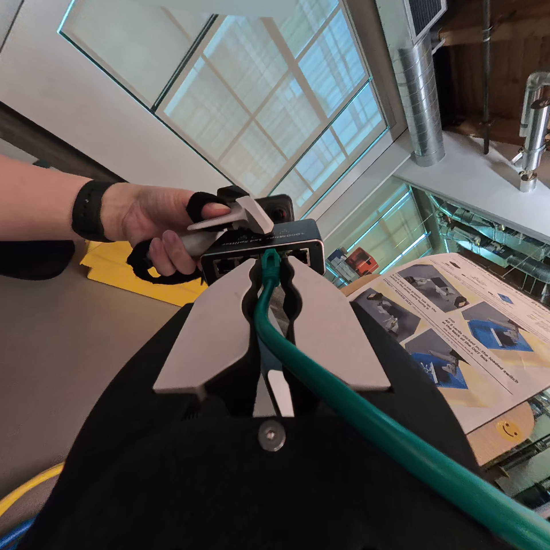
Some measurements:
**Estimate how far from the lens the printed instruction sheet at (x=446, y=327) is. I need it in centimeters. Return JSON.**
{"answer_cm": 40.8}

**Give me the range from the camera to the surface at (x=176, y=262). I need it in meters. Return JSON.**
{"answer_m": 0.220}

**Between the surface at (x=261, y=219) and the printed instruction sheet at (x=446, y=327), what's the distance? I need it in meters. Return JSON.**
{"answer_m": 0.419}

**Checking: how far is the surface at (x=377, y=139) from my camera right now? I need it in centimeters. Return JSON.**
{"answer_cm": 326.6}

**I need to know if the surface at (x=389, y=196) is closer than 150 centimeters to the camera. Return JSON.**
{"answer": false}

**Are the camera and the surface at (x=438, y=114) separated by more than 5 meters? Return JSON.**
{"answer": false}

